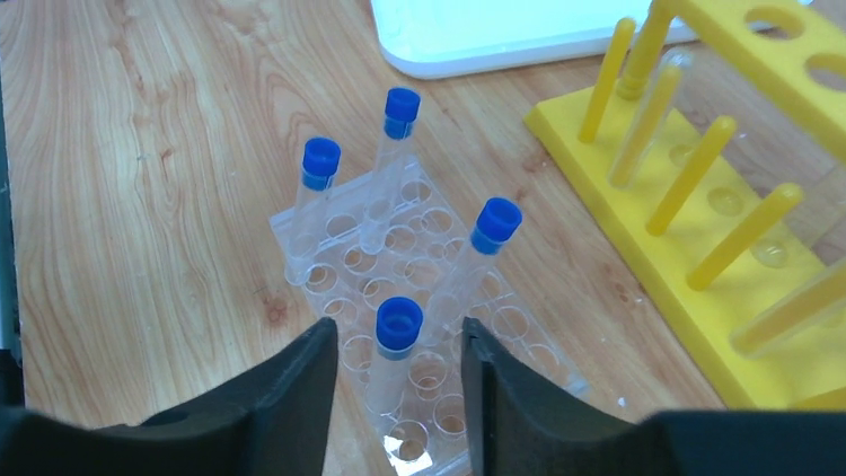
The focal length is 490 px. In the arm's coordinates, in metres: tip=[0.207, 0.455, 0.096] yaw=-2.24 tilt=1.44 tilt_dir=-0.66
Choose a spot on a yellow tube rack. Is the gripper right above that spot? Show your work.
Yellow tube rack: pixel (680, 243)
Going straight down, the gripper lands at: (399, 331)
Offset right in the picture ≈ 0.129 m
Offset up in the picture ≈ 0.072 m
Picture right, in the arm's axes = (cos(yaw), sin(yaw)) = (cos(-2.24), sin(-2.24)) = (-0.620, -0.784)
Picture up, in the arm's axes = (-sin(yaw), cos(yaw)) = (0.784, -0.620)
Move = offset right * picture right + offset up * picture up = 0.129 * (-0.620, -0.784) + 0.072 * (0.784, -0.620) = (-0.024, -0.146) m
Target = tip + move = (0.207, 0.455) + (-0.024, -0.146) = (0.183, 0.309) m
Distance to move = sqrt((-0.024)^2 + (-0.146)^2) = 0.148 m
Lined up (within 0.02 m)? 0.148 >= 0.02, so no
